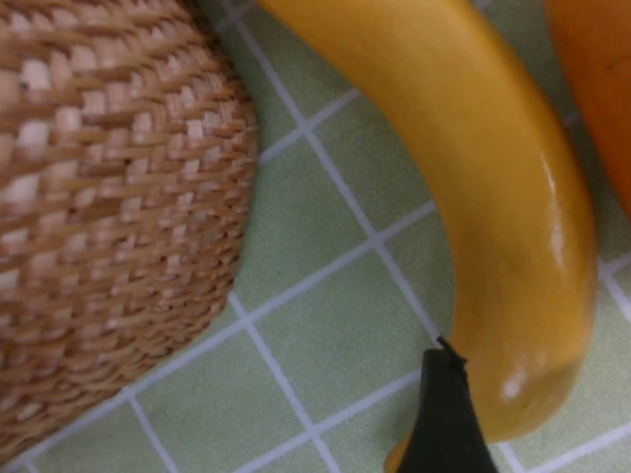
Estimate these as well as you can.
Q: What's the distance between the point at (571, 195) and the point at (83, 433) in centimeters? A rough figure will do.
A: 16 cm or so.
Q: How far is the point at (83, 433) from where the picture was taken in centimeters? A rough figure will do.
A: 20 cm or so.
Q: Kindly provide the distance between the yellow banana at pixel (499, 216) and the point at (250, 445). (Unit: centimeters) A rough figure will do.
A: 11 cm
